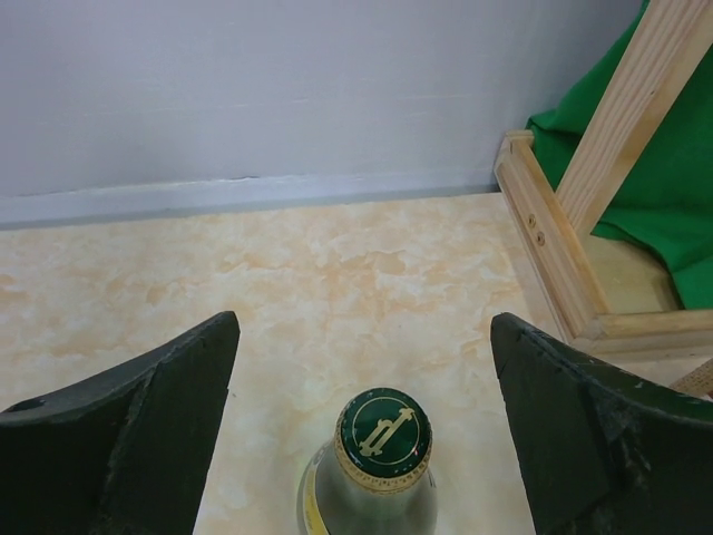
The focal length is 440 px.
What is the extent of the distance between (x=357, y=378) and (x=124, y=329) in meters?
0.188

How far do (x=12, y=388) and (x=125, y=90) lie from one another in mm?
245

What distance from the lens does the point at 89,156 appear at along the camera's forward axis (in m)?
0.402

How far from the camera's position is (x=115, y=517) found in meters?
0.079

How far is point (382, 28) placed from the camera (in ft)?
1.154

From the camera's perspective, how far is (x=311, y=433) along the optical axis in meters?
0.299

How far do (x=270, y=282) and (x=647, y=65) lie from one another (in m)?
0.311

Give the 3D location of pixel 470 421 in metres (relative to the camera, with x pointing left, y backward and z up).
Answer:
(-0.077, -0.308, -0.109)

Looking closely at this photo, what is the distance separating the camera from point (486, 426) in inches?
12.04

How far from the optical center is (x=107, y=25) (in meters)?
0.318

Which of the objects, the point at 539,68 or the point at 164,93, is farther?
the point at 539,68

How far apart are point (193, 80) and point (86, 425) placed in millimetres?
358

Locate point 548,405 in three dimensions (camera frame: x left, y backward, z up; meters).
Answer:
(-0.044, -0.103, -0.033)

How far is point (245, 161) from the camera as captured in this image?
17.07 inches

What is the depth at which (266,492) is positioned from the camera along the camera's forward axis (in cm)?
27.5

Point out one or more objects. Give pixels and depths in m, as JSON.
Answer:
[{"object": "green-capped bottle", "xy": [382, 429], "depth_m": 0.118}]

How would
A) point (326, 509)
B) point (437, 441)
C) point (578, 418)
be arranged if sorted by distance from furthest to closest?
point (437, 441) → point (326, 509) → point (578, 418)

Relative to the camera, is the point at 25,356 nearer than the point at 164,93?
Yes
